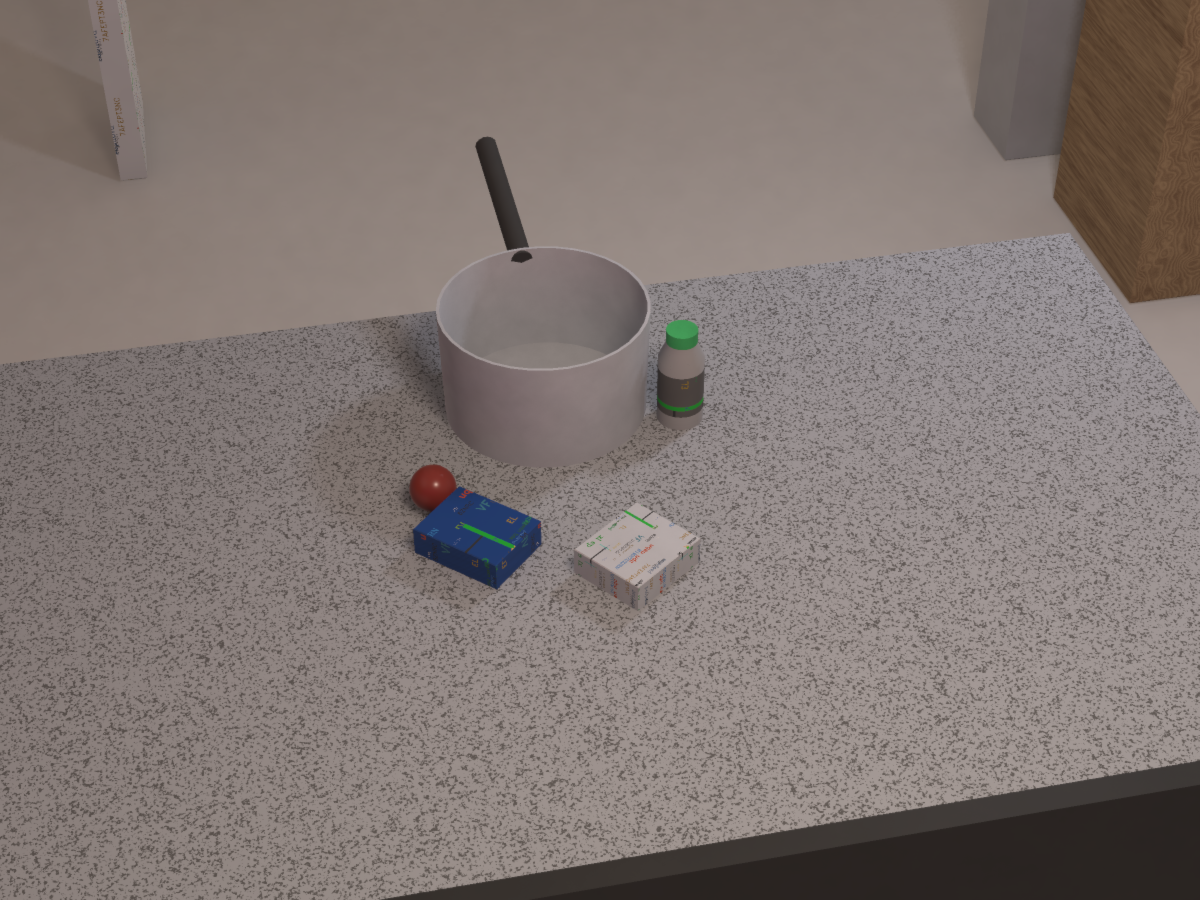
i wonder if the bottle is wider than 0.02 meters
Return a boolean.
true
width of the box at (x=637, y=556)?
0.1 meters
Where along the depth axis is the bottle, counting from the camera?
1.8 meters
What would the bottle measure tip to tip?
0.1 meters
